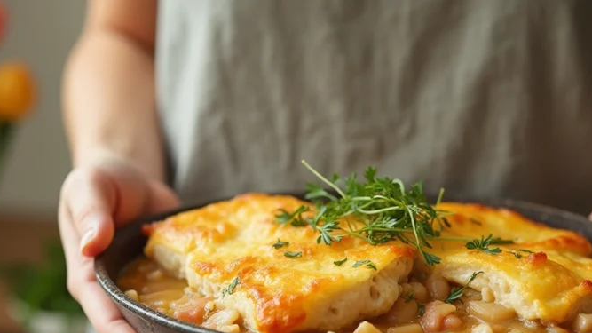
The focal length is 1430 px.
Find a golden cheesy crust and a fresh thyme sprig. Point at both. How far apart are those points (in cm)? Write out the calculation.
Golden cheesy crust: pixel (277, 266), depth ≈ 82.2 cm
Fresh thyme sprig: pixel (377, 213), depth ≈ 87.5 cm
Gap in the image plane ≈ 7.0 cm
Depth gap = 87.5 - 82.2 = 5.3 cm
Total distance = sqrt(gap in the image plane^2 + depth gap^2) = sqrt(7.0^2 + 5.3^2) = 8.8 cm
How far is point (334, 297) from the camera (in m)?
0.79
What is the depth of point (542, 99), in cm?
102.5
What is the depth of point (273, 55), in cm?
103.8
